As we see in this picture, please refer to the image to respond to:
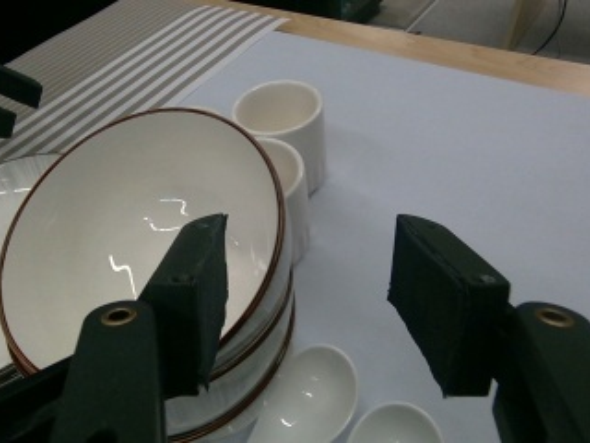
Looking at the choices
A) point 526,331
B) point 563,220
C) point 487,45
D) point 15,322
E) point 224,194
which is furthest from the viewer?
point 487,45

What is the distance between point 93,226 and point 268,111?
6.40 inches

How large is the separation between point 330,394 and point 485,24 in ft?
6.548

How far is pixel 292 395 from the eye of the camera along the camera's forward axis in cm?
20.7

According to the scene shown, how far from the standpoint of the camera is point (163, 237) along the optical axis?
0.202 meters

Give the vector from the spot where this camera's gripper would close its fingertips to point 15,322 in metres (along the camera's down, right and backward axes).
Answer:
(0.030, -0.105, -0.028)

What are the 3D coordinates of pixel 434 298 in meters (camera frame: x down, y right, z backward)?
(0.015, 0.027, -0.079)

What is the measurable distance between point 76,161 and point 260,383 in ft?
0.408

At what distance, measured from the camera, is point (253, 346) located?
0.137 metres

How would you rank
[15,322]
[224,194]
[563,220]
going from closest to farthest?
[15,322]
[224,194]
[563,220]

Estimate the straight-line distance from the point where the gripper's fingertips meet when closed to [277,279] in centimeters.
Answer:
2.8

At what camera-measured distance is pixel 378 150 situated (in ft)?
1.097

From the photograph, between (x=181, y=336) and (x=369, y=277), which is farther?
(x=369, y=277)

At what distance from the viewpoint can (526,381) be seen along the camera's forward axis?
6.2 cm

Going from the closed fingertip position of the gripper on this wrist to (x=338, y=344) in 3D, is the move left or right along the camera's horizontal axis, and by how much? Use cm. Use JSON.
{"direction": "right", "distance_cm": 2.1}

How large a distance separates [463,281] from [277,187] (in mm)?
82

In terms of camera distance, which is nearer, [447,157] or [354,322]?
[354,322]

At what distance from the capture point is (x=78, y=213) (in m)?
0.179

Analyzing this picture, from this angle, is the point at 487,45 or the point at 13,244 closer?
the point at 13,244

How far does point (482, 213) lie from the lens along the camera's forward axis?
0.929 ft

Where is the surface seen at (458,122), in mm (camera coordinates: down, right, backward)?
(-84, 138, -345)

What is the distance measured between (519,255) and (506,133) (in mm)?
119

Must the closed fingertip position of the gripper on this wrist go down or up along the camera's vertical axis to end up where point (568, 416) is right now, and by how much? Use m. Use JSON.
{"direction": "down", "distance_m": 0.017}

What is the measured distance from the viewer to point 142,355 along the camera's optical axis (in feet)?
0.192

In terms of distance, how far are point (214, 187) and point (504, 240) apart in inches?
7.62

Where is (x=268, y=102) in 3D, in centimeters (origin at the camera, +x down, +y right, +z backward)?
(-8.9, -2.0, -29.8)

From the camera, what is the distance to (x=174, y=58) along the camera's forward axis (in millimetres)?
476
